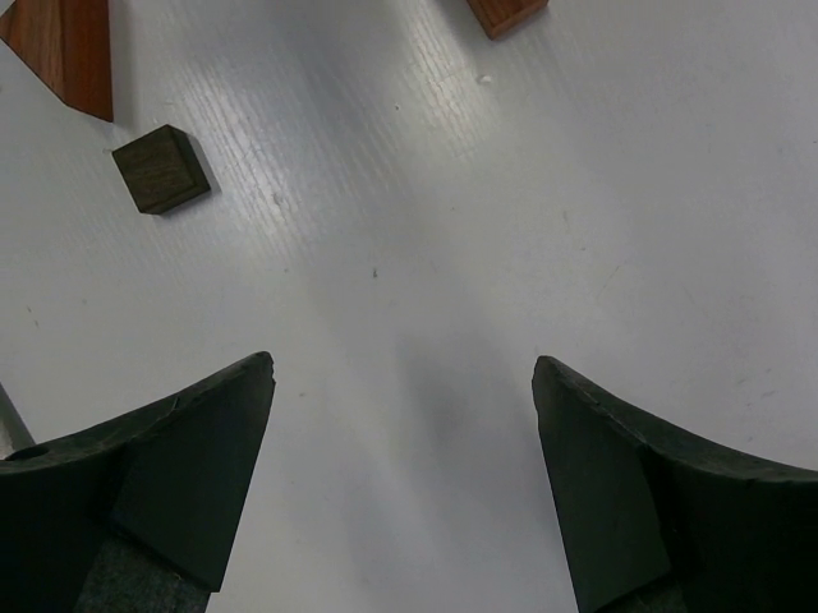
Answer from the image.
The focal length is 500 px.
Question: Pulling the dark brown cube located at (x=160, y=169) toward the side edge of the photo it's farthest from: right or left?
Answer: Right.

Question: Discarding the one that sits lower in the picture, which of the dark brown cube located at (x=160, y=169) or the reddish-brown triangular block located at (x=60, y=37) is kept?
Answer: The reddish-brown triangular block.

